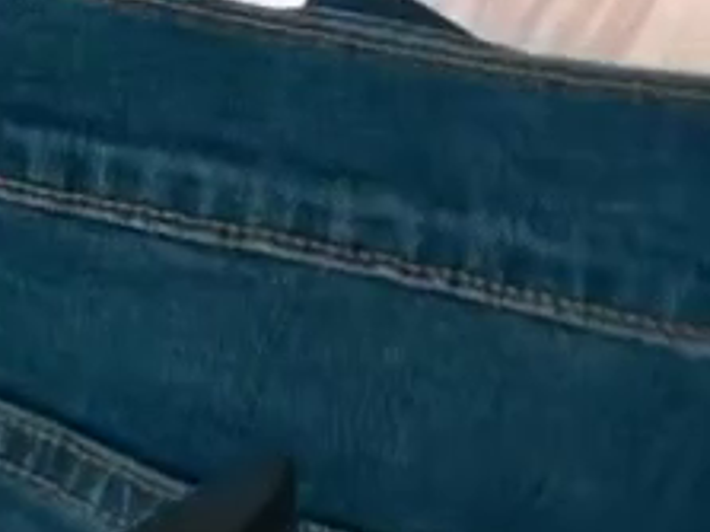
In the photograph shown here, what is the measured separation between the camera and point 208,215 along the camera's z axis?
0.18 m

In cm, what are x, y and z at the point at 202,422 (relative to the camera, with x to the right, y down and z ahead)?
(-2.6, 2.7, 18.1)

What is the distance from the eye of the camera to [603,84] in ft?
0.53

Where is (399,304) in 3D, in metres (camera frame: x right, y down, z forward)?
(0.008, 0.006, 0.172)

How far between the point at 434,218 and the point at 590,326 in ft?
0.10

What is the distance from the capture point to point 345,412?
0.575ft

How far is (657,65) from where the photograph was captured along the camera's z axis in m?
0.22

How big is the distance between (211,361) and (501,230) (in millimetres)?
55

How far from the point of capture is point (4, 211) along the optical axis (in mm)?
184

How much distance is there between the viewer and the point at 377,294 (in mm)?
172

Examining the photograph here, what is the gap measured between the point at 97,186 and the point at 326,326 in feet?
0.15

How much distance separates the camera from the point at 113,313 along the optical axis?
0.599 ft

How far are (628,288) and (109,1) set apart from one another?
0.10 m

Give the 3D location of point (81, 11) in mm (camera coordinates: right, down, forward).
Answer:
(-45, -42, 176)

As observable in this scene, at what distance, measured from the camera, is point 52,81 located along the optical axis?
0.590 ft

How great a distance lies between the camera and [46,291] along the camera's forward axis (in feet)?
0.61

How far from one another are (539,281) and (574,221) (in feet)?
0.04

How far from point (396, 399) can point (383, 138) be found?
43mm
